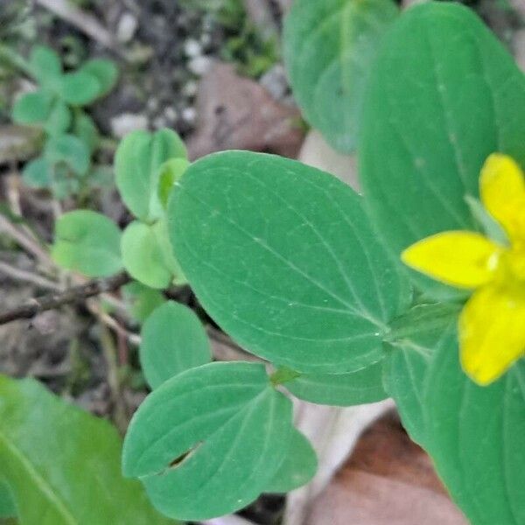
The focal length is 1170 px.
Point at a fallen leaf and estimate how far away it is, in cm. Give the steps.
Location: (386, 486)
Opposite edges: (312, 503), (440, 482)
Size in the image = sqrt((440 - 312)^2 + (503 - 482)^2) = 130 px
Actual size ≈ 1.6 cm
Depth = focal length * actual size / size in the image = 1170 * 1.6 / 130 = 14.4 cm
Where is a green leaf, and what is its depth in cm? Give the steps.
Location: (285, 262)
Opposite edges: (187, 171), (381, 351)
Size in the image = sqrt((381 - 187)^2 + (351 - 171)^2) = 265 px
Actual size ≈ 2.5 cm
Depth = focal length * actual size / size in the image = 1170 * 2.5 / 265 = 11.0 cm
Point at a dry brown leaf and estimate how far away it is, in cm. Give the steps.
Location: (241, 117)
Opposite edges: (197, 101), (302, 138)
Size in the image = sqrt((302 - 197)^2 + (138 - 101)^2) = 111 px
Actual size ≈ 1.6 cm
Depth = focal length * actual size / size in the image = 1170 * 1.6 / 111 = 16.9 cm
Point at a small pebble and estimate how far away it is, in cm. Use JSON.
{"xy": [128, 123], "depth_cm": 16.6}
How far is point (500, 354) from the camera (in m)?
0.093
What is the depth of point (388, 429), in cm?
15.1
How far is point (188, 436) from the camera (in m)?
0.118
